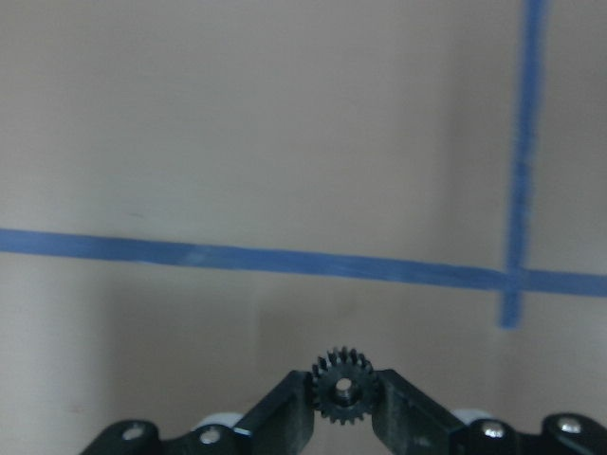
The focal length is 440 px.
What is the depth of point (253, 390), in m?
0.198
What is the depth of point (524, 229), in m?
0.195
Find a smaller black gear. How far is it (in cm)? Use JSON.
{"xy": [344, 378], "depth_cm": 13.7}
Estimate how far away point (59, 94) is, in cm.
18.5
